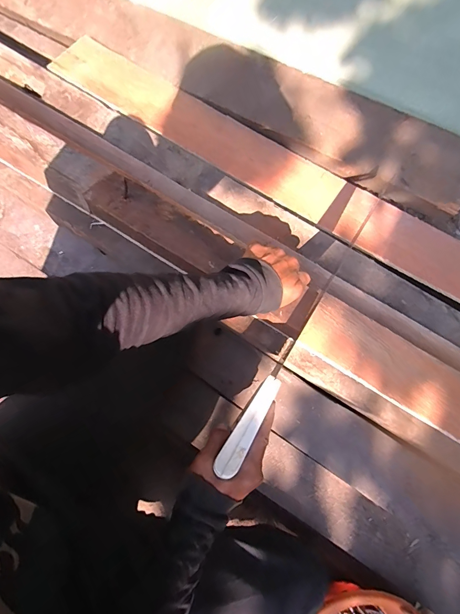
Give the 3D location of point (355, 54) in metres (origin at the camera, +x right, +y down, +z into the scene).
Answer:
(0.252, -0.500, 0.681)

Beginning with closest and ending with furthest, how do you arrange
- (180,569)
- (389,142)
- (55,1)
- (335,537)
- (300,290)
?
1. (180,569)
2. (300,290)
3. (335,537)
4. (389,142)
5. (55,1)

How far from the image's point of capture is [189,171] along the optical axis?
0.655 metres

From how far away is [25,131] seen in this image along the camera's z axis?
0.554 metres

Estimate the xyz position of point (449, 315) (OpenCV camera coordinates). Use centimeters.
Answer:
(38.8, 1.8, 56.9)

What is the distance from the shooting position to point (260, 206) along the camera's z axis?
63.0 centimetres

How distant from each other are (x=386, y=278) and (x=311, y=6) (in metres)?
0.556

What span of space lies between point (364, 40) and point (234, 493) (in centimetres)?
82.9

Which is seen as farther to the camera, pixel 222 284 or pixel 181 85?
pixel 181 85

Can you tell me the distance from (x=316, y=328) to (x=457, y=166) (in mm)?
383

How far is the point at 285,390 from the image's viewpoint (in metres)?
0.571

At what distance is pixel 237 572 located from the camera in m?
0.449

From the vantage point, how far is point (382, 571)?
0.546m

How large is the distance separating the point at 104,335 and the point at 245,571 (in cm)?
41.2

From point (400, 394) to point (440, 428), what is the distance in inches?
2.99

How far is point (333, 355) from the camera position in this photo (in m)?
0.515

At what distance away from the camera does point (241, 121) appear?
702mm

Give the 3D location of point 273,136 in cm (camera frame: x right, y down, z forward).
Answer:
(9.0, -34.2, 68.6)

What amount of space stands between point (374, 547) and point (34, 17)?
1299mm

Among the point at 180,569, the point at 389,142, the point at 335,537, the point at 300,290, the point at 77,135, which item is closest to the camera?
the point at 180,569

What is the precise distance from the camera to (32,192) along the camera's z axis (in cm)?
59.9

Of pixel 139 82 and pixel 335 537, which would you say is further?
pixel 139 82
